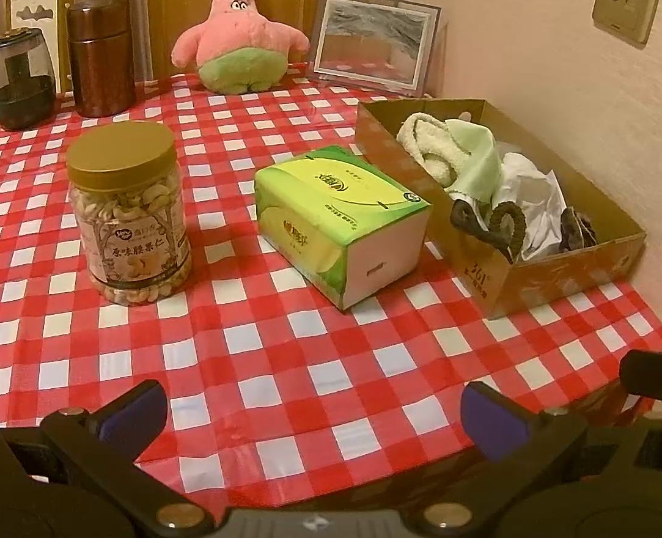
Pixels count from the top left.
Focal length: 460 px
In the actual world, the spot at pixel (317, 451) is how far from the spot at pixel (557, 334)? No need to be exact. -> 0.24m
depth from camera for the spot at pixel (253, 277)
No need to be exact. -> 0.41m
How far into the scene is the spot at pixel (661, 428), counting from the camera? No need to be exact. -> 0.08m
Tell me the distance from the viewpoint to the spot at pixel (647, 235). No need to be exact. -> 0.41m
Tell me the distance from the viewpoint to the spot at pixel (557, 334). No need to be exact. -> 0.38m
Tell me how far it is between the spot at pixel (647, 235) and the spot at pixel (117, 99). No need to be exact. -> 0.78m
